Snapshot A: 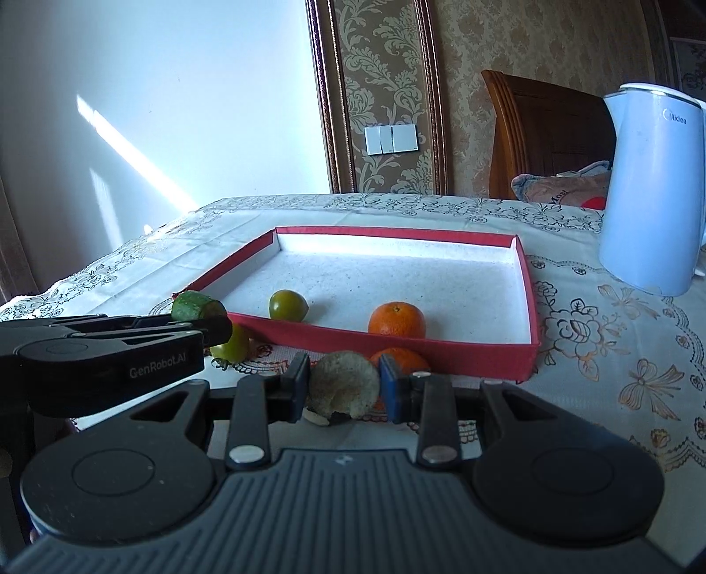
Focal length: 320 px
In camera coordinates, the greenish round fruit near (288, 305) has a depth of 278 mm.
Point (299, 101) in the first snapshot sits 893 mm from the camera.
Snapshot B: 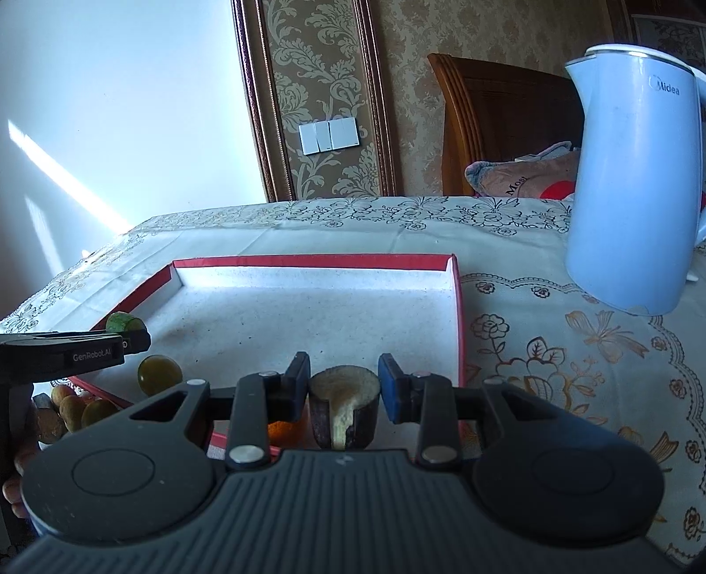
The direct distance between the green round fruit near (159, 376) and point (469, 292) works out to 263 mm.
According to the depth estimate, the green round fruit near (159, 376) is 200 mm from the camera.
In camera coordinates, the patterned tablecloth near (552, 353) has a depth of 198 mm.
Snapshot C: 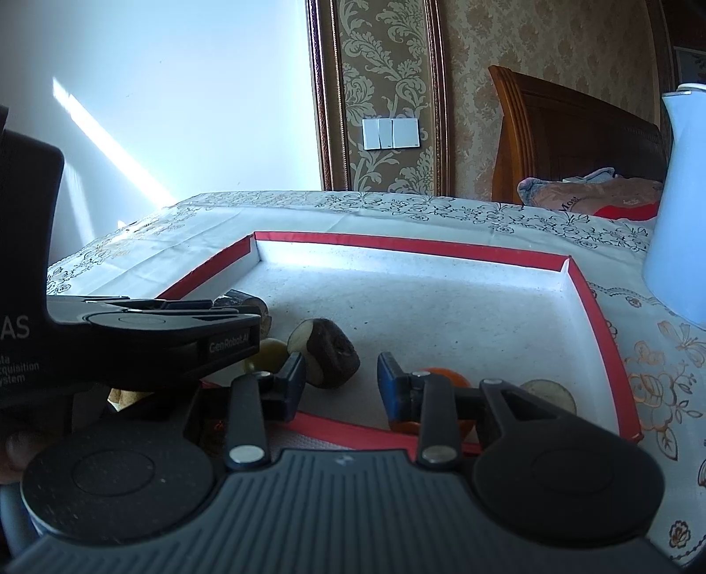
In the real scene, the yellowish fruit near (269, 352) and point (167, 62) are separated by 944 mm, point to point.
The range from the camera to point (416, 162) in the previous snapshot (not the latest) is 1103 mm.
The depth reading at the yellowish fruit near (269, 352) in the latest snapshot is 168 mm.
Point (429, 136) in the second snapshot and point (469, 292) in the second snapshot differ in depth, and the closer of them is point (469, 292) in the second snapshot.
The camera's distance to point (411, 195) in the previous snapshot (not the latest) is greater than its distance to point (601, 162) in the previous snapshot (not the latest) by 943 mm.
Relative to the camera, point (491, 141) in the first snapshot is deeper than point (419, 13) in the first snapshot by 316 mm.
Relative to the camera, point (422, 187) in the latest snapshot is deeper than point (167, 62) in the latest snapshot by 309 mm.
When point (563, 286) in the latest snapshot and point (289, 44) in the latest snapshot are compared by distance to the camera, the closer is point (563, 286) in the latest snapshot.
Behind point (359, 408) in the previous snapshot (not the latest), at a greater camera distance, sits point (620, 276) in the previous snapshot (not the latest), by 94 mm.
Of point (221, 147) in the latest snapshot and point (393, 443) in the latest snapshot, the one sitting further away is point (221, 147) in the latest snapshot.
